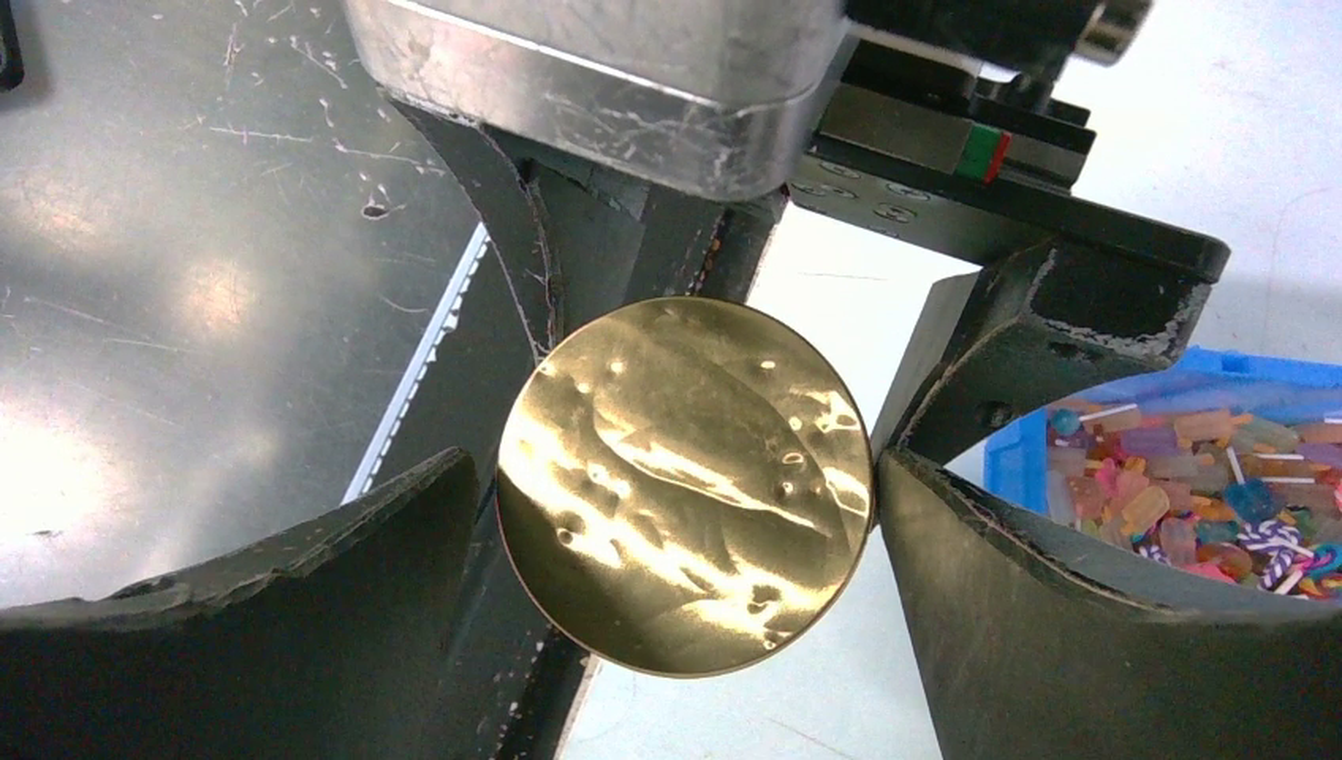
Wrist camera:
Prompt: Would a gripper entering from the right border of the photo reach the blue crate at column 1284, row 388 sooner than one entering from the left border?
Response: yes

Prompt: Suppose the arm on whichever side of the frame is closer handles the blue crate at column 1284, row 388. Is that the left-side arm?
Response: no

